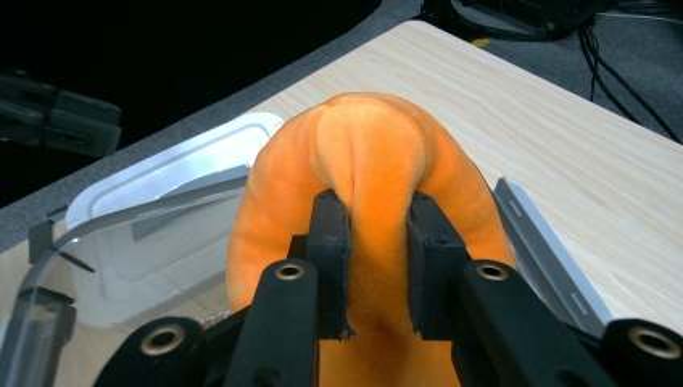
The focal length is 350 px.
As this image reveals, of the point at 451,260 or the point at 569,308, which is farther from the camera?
the point at 569,308

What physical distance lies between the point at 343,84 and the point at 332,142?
0.36 metres

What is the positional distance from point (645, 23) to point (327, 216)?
1973 mm

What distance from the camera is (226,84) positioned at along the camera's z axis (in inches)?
44.51

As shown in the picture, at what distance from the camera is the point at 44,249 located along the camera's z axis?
337 millimetres

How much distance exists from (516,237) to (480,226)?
6.7 cm

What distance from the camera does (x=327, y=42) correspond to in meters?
1.35

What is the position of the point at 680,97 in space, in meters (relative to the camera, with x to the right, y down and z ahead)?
(1.155, -0.324, 1.185)

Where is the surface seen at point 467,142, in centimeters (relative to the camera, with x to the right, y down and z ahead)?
(13.2, -5.2, 36.2)

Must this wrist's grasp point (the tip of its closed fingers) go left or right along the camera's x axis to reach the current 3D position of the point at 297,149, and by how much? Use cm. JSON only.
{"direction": "left", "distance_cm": 2.2}

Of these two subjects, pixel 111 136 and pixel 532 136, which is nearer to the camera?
pixel 111 136

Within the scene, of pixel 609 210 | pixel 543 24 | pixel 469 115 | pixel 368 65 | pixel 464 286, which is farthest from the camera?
pixel 543 24

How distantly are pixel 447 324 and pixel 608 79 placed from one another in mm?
1589

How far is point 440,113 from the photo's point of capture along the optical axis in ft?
1.28

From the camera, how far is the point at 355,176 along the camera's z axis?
9.2 cm

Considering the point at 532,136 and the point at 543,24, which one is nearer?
the point at 532,136

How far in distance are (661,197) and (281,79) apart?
1149 mm

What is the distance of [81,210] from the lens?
34.9 centimetres

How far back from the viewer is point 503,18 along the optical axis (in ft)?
4.94

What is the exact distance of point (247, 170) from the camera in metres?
0.35

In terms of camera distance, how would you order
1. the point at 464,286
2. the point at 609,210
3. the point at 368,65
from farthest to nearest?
the point at 368,65
the point at 609,210
the point at 464,286

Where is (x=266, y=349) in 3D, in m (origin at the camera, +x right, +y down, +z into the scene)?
(-0.011, 0.023, 0.051)

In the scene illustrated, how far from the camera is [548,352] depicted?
50 mm

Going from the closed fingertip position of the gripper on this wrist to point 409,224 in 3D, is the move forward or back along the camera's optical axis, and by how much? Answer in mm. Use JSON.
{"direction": "back", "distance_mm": 27}

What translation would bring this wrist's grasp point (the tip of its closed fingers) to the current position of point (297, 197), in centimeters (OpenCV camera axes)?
(-2.3, -0.5, 0.1)

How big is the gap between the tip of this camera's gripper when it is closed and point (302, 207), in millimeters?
22

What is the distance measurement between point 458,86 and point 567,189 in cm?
16.9
